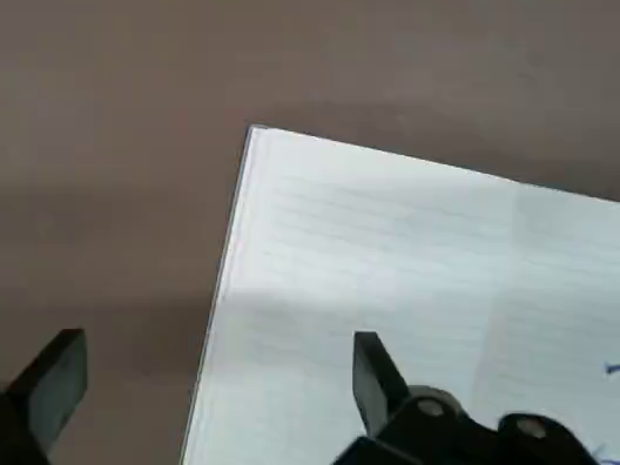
<question>From the tips of the fingers, how far forward along the approach axis is the notebook at pixel (483, 276)? Use millimeters.</question>
<answer>83</answer>
<question>Exercise: find the lateral displacement from the fingertips to the notebook at pixel (483, 276). Use millimeters.</question>
<answer>right by 131</answer>
